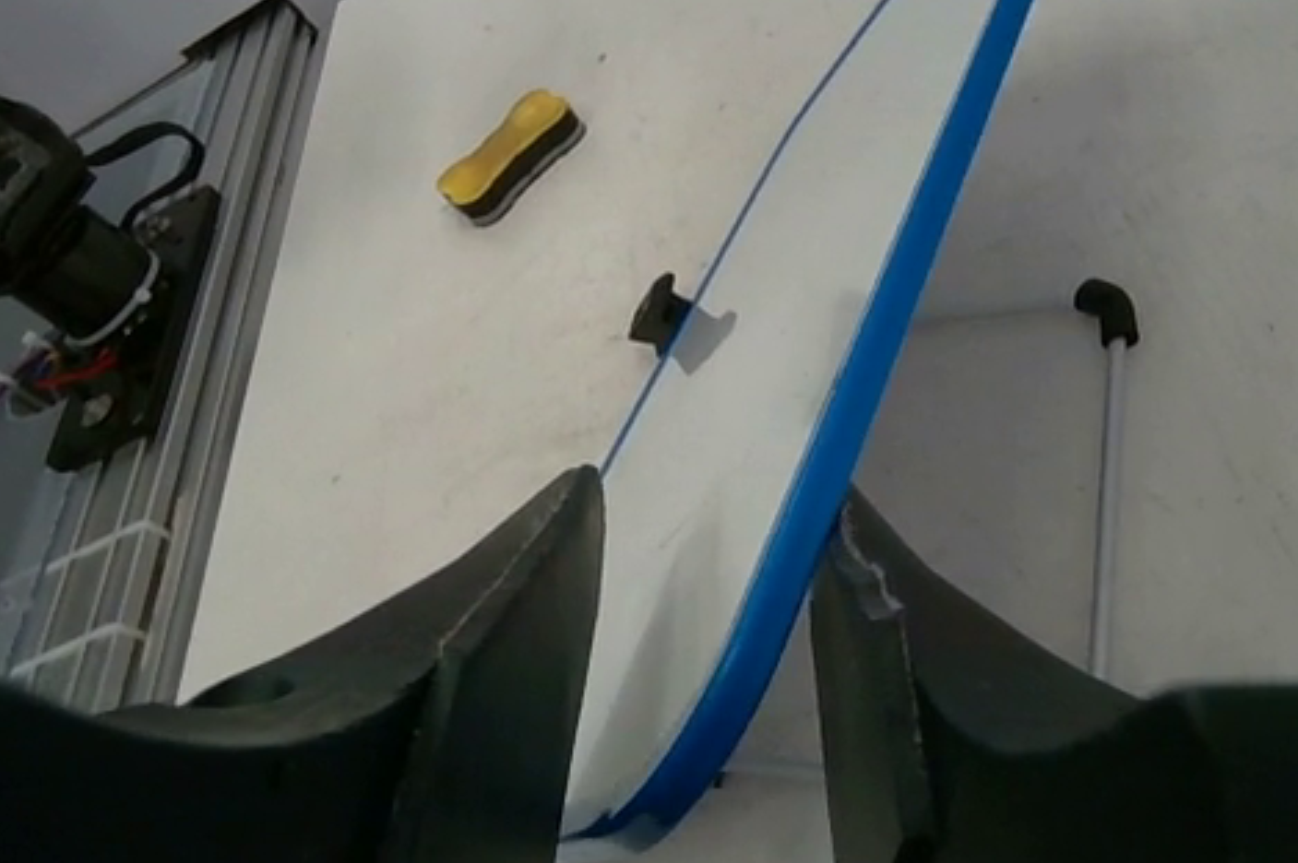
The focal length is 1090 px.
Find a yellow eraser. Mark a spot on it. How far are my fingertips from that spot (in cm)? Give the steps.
Where the fingertips would meet: pixel (701, 493), depth ≈ 14.9 cm
Yellow eraser: pixel (541, 128), depth ≈ 51.1 cm
Ahead = object depth − fingertip depth = 51.1 − 14.9 = 36.2 cm
Right of the fingertips ≈ -9.1 cm
Down from the fingertips ≈ -13.2 cm
Total distance = √(ahead² + right² + down²) = √(36.2² + (-9.1)² + (-13.2)²) = 39.6 cm
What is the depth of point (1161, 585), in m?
0.276
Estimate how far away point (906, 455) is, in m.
0.334
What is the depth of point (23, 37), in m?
0.805
